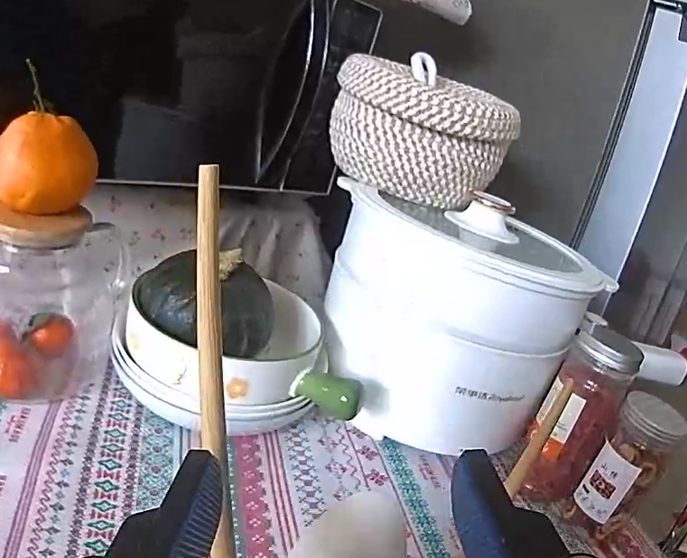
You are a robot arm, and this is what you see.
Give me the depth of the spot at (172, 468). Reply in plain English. Depth: 0.343 metres.
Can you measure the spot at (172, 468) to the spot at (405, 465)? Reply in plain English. roughly 0.188 metres
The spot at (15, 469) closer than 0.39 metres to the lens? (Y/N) Y
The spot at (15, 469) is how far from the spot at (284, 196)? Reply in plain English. It's about 0.495 metres.
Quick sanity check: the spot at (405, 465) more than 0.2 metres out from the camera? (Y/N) Y
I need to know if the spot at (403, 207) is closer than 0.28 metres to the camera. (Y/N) N
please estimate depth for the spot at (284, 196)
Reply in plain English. 0.710 metres from the camera.
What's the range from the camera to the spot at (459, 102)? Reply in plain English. I'd say 0.420 metres.
